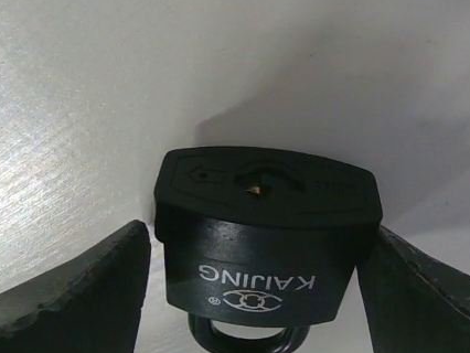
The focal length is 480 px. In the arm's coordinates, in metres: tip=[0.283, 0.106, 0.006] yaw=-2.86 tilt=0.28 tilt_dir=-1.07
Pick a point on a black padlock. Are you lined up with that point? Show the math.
Black padlock: at (269, 212)
Going straight down, the gripper lands at: (249, 228)
Error right in the image ≈ 0.007 m
Error up in the image ≈ 0.025 m
Image right, in the arm's axes = (cos(yaw), sin(yaw)) = (cos(-2.86), sin(-2.86)) = (-0.961, -0.278)
Image up, in the arm's axes = (-sin(yaw), cos(yaw)) = (0.278, -0.961)
Move = error right × image right + error up × image up = 0.007 × (-0.961, -0.278) + 0.025 × (0.278, -0.961) = (0.000, -0.026) m
Goal = tip + move = (0.283, 0.106) + (0.000, -0.026) = (0.283, 0.080) m
Distance to move = √(0.000² + (-0.026)²) = 0.026 m
Lined up (within 0.02 m)? 0.026 ≥ 0.02, so no
